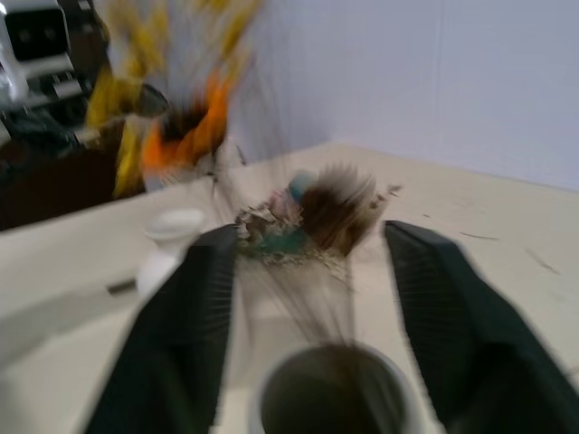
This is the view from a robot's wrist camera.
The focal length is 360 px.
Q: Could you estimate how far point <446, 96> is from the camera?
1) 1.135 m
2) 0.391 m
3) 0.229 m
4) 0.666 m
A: 4)
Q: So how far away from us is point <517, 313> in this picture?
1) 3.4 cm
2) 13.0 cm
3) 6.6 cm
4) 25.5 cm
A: 3)
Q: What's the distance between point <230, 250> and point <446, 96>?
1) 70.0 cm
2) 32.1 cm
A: 1)
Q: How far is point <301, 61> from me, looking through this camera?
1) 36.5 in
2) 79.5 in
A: 1)
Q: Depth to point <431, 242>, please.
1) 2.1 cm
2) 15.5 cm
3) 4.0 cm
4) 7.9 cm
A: 4)
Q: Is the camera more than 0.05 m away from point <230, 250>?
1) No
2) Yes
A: 2)
